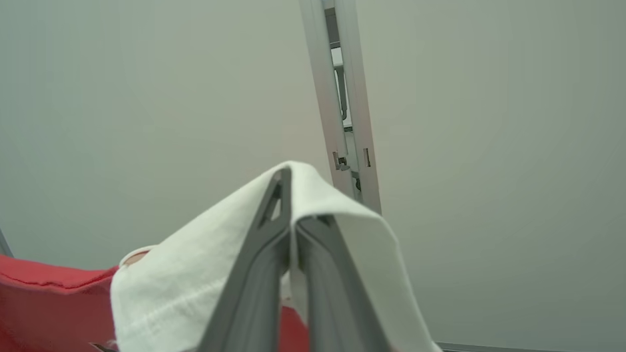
What distance is pixel (573, 32) from the camera at (m)? Reply in plain English.
The depth is 0.465 meters.
Could you estimate how far pixel (359, 190) is from the camera (m)? Reply in plain English.
Somewhere near 0.615 meters.
What's the depth to pixel (192, 176) (m)? Reply in plain English.
It's about 0.662 meters away.
How far apart, point to point, are pixel (543, 92) and pixel (192, 176) (m)? Reply in plain English.
Just about 0.621 meters.
When you look at this photo, can you tell me which of the two, pixel (543, 92) or pixel (250, 132), is positioned farther away from the camera that took it? Reply in plain English.
The farther one is pixel (250, 132).
